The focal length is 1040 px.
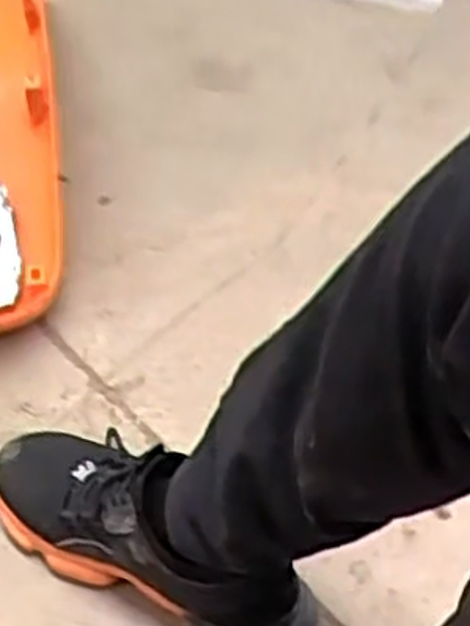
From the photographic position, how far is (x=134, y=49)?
1.273 m

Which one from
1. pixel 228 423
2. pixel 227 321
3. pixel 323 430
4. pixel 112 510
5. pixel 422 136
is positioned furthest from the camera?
pixel 422 136

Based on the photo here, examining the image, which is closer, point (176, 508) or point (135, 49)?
point (176, 508)

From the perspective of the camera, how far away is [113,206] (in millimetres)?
1120

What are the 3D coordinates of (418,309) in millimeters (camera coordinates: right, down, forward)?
(71, -1, 410)

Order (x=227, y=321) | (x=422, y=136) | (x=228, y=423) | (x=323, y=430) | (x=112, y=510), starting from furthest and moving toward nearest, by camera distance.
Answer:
(x=422, y=136), (x=227, y=321), (x=112, y=510), (x=228, y=423), (x=323, y=430)

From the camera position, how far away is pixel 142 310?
3.227 ft

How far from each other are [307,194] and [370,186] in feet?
0.224

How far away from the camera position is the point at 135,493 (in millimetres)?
669

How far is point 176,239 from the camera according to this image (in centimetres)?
107.0

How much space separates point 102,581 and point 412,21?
2.922ft

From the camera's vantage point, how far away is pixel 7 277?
978mm

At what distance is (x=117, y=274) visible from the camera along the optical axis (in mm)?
1025

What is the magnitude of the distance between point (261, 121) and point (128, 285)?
12.86 inches

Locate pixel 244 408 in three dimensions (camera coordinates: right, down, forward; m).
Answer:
(0.005, 0.052, 0.574)

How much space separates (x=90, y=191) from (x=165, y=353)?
0.257m

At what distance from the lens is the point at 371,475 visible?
49.1 cm

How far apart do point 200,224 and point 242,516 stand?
0.570 m

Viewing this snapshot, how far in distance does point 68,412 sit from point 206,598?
28.4 centimetres

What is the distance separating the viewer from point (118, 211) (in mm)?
1113

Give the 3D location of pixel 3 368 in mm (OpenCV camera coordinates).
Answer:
(-209, 50, 939)

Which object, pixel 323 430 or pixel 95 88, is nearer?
pixel 323 430
